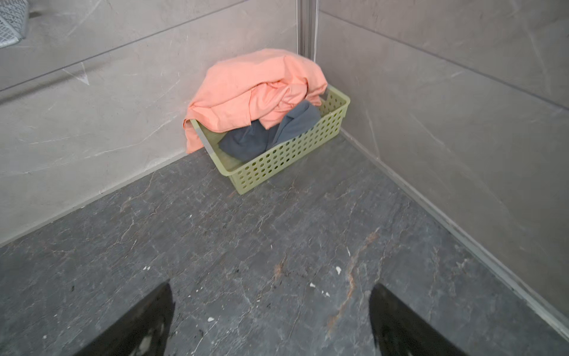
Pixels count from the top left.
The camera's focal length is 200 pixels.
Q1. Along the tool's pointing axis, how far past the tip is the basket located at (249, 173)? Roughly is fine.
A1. The basket located at (249, 173) is 0.27 m ahead.

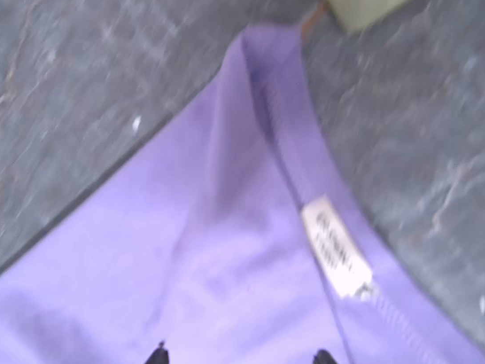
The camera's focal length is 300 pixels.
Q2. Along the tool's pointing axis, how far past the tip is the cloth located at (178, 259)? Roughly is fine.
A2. The cloth located at (178, 259) is 0.06 m ahead.

